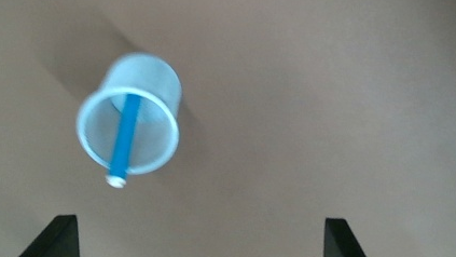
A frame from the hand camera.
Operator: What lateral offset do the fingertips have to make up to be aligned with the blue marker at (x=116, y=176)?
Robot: 9.1 centimeters to the left
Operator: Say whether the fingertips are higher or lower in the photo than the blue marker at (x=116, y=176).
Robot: lower
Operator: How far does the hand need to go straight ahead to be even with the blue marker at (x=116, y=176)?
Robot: 20.3 centimeters
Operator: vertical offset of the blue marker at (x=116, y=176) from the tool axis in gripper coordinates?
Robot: 5.3 centimeters down
